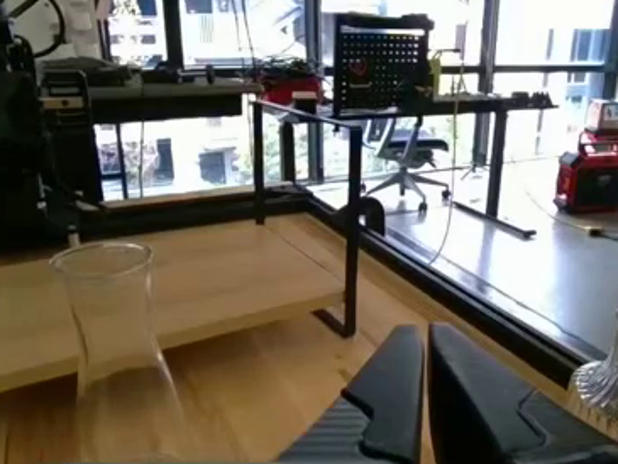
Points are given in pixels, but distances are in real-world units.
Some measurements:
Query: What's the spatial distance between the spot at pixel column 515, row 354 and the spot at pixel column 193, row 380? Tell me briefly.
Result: Just about 10.1 inches.
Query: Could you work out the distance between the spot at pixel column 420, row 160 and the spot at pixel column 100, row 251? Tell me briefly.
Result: About 143.5 inches, straight-line.
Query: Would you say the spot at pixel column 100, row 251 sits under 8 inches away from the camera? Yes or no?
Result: no
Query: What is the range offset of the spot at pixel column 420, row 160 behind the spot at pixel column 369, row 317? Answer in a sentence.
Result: That's about 129.3 inches.
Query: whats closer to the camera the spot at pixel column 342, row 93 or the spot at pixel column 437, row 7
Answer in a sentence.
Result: The spot at pixel column 342, row 93 is closer.
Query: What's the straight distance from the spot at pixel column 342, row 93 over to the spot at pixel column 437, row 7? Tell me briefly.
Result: About 82.6 inches, straight-line.
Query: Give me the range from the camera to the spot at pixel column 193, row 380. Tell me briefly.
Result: Maybe 16.5 inches.
